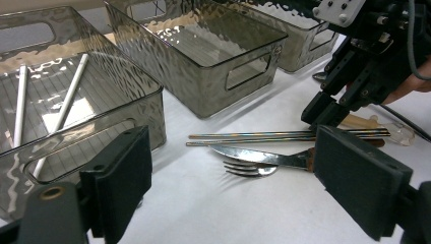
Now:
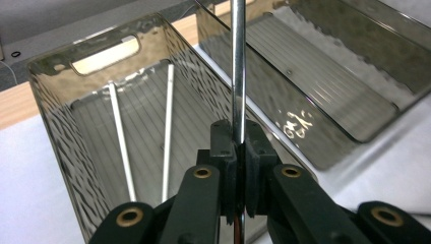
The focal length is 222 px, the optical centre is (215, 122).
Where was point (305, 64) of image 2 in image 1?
[204, 55]
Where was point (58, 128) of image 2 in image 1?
out of view
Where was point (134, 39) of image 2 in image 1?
[48, 27]
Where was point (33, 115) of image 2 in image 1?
out of view
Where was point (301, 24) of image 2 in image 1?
[202, 31]
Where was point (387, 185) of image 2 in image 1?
[257, 126]
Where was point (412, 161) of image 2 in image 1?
[278, 110]
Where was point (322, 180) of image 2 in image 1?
[203, 125]
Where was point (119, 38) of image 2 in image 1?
[30, 22]
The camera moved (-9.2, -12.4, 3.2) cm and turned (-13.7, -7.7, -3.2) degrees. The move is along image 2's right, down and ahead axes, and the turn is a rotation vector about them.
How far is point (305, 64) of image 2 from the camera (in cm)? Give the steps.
Same point in image 1: (204, 55)
Lens distortion: small
Corrected for the turn = (204, 55) rotated by (13.7, 7.7, 3.2) degrees = (240, -9)
Shift in y = -9 - 64 = -73 px
Pixels from centre = -9 - 122 = -131 px
Depth = (focal length · move down - pixels from centre · move ahead) / shift = (222 · (-12.4) - (-131) · 3.2) / (-73) = (-2752.8 - (-419.2)) / (-73) = -2333.6 / (-73) = 32.0 cm
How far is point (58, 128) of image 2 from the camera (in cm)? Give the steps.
Same point in image 1: out of view, so can't triangulate
Estimated depth ≈ 20.4 cm
